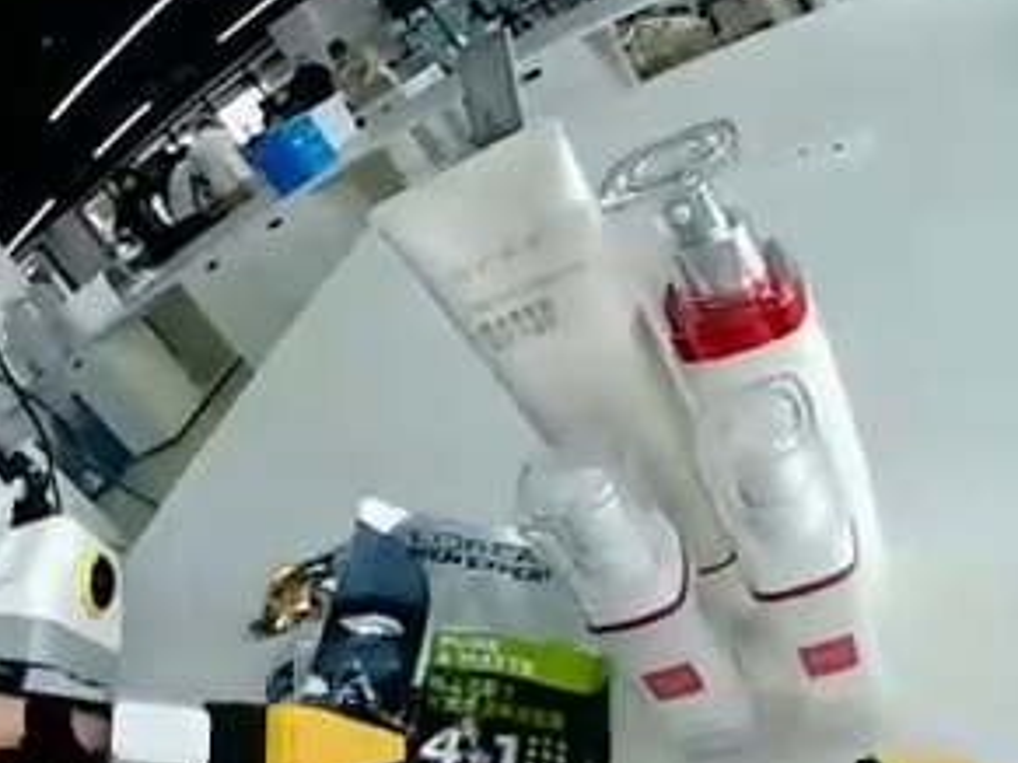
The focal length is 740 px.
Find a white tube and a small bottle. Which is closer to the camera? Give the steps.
White tube: at (498, 239), depth ≈ 19.0 cm
Small bottle: at (624, 558), depth ≈ 16.9 cm
Comparison: 16.9 < 19.0
Closer: small bottle
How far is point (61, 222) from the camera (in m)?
4.963
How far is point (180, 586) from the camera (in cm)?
56.8
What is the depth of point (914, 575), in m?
0.213
